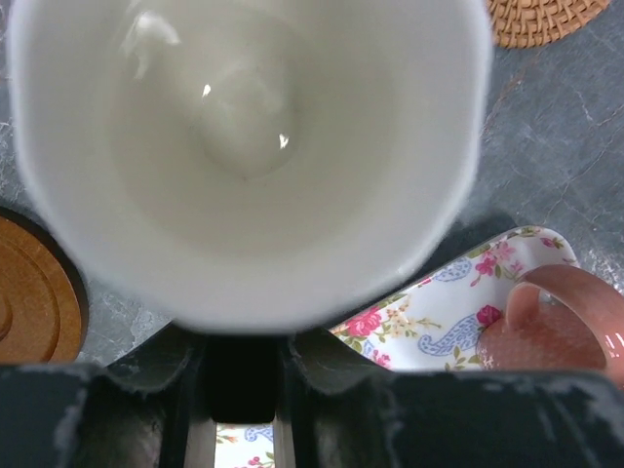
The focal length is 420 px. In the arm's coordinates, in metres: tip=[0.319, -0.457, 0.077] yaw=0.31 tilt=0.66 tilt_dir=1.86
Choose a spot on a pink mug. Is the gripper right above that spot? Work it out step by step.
Pink mug: at (588, 322)
Going straight down, the gripper lands at: (243, 288)
Error right in the image: about 0.109 m
Error up in the image: about -0.006 m
Image right, in the arm's axes = (cos(yaw), sin(yaw)) = (cos(0.31), sin(0.31)) = (0.952, 0.305)
Image up, in the arm's axes = (-sin(yaw), cos(yaw)) = (-0.305, 0.952)
Move = error right * image right + error up * image up = 0.109 * (0.952, 0.305) + (-0.006) * (-0.305, 0.952) = (0.106, 0.028) m
New position = tip + move = (0.319, -0.457) + (0.106, 0.028) = (0.425, -0.429) m
Length of the move = sqrt(0.106^2 + 0.028^2) = 0.110 m
Lined up (within 0.02 m)? 0.110 >= 0.02, so no
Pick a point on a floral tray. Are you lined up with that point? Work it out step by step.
Floral tray: at (416, 331)
Going straight down, the gripper lands at: (243, 288)
Error right in the image: about 0.090 m
Error up in the image: about -0.048 m
Image right, in the arm's axes = (cos(yaw), sin(yaw)) = (cos(0.31), sin(0.31)) = (0.952, 0.305)
Image up, in the arm's axes = (-sin(yaw), cos(yaw)) = (-0.305, 0.952)
Move = error right * image right + error up * image up = 0.090 * (0.952, 0.305) + (-0.048) * (-0.305, 0.952) = (0.100, -0.018) m
New position = tip + move = (0.319, -0.457) + (0.100, -0.018) = (0.419, -0.475) m
Length of the move = sqrt(0.100^2 + (-0.018)^2) = 0.102 m
Lined up (within 0.02 m)? 0.102 >= 0.02, so no
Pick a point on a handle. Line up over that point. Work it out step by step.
Handle: at (588, 296)
Going straight down, the gripper lands at: (243, 288)
Error right in the image: about 0.112 m
Error up in the image: about 0.001 m
Image right, in the arm's axes = (cos(yaw), sin(yaw)) = (cos(0.31), sin(0.31)) = (0.952, 0.305)
Image up, in the arm's axes = (-sin(yaw), cos(yaw)) = (-0.305, 0.952)
Move = error right * image right + error up * image up = 0.112 * (0.952, 0.305) + 0.001 * (-0.305, 0.952) = (0.106, 0.035) m
New position = tip + move = (0.319, -0.457) + (0.106, 0.035) = (0.425, -0.422) m
Length of the move = sqrt(0.106^2 + 0.035^2) = 0.112 m
Lined up before the move (within 0.02 m)? 0.112 >= 0.02, so no
